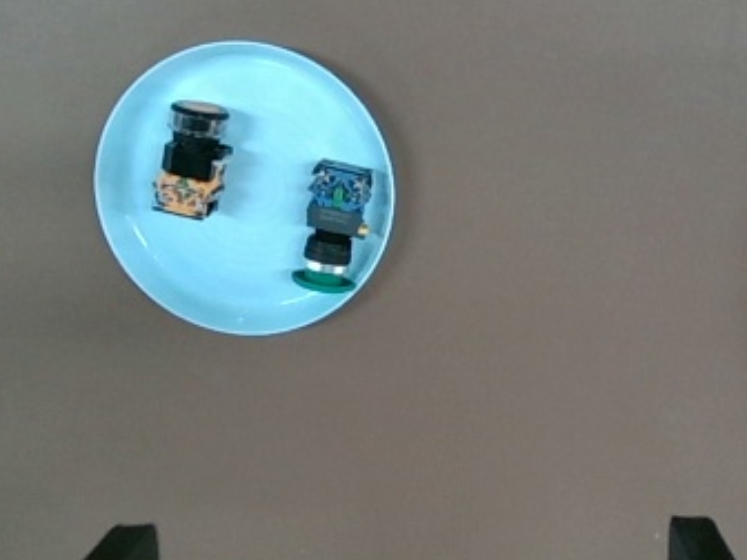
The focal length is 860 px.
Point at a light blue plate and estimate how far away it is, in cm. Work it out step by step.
Position in the image: (216, 270)
Edge pixels: (110, 120), (378, 254)
Apparent size = √((378 − 110)² + (254 − 120)²) = 300 px
Real size ≈ 18.4 cm
Distance = focal length × real size / apparent size = 860 × 18.4 / 300 = 52.7 cm
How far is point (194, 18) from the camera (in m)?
0.526
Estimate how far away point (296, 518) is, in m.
0.594
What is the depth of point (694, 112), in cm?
53.8
